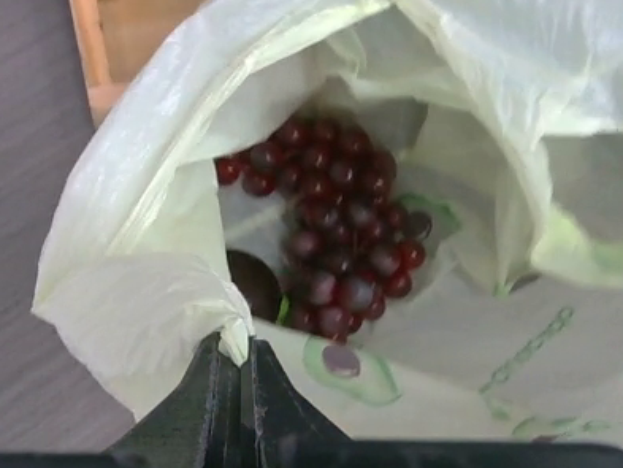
Query: Distance from pixel (327, 330) to the dark maroon fruit seen at (254, 283) (cm)?
Result: 5.3
Query: Distance from pixel (549, 61) to pixel (612, 59) (cm)?
Result: 2.4
Query: Distance from pixel (249, 30) to pixel (178, 70) (cm)?
Result: 2.6
Query: Distance from pixel (596, 69) to pixel (596, 0) (cm)?
Result: 2.5
Query: Let me know the depth of the dark maroon fruit seen at (254, 283). Measure in cm.
Result: 38.2
Query: Need depth of pixel (327, 330) from the camera. Measure in cm.
Result: 37.0
Query: I'd like the distance from the camera to pixel (596, 0). Measure in cm.
Result: 25.1
Query: Tell me the distance from the camera to pixel (549, 61). Measure in cm.
Result: 25.2
